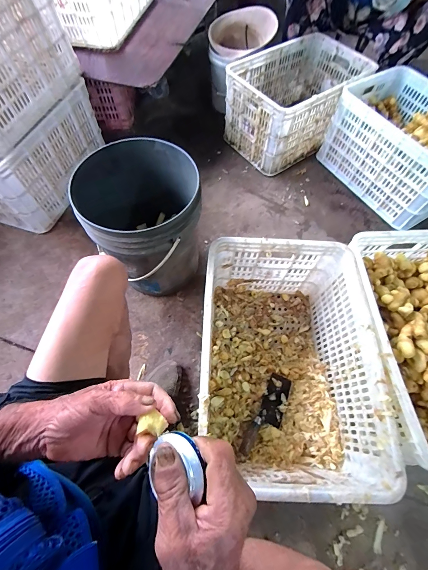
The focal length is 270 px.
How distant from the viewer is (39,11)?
2.598ft

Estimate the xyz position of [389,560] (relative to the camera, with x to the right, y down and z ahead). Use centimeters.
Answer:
(41.1, 64.6, 62.2)

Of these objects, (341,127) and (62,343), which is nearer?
(62,343)

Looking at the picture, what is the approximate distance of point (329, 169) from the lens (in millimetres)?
1202

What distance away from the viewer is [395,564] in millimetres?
618

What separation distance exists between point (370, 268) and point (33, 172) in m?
1.08

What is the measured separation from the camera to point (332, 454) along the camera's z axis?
2.074 feet

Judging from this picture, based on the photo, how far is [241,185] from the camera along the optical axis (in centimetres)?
114.8

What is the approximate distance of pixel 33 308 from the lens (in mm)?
875

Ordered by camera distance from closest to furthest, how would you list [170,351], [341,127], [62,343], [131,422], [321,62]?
[131,422], [62,343], [170,351], [341,127], [321,62]

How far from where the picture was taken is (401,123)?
1.15 m

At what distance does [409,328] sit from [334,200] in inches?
27.36

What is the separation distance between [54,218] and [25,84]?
42.1 centimetres

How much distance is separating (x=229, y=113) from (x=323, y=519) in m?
1.44

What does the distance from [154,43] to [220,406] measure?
1.41 meters

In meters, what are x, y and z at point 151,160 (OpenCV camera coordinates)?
(-0.177, -0.354, 0.754)

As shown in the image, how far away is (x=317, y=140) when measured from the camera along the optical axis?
3.960 feet

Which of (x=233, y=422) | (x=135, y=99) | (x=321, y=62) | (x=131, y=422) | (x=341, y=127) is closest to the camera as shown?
(x=131, y=422)

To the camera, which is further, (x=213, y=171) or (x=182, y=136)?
(x=182, y=136)

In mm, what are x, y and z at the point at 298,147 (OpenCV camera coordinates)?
(368, -598, 1155)

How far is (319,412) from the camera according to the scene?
2.245ft

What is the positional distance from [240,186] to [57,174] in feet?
2.33

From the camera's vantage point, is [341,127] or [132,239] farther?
[341,127]
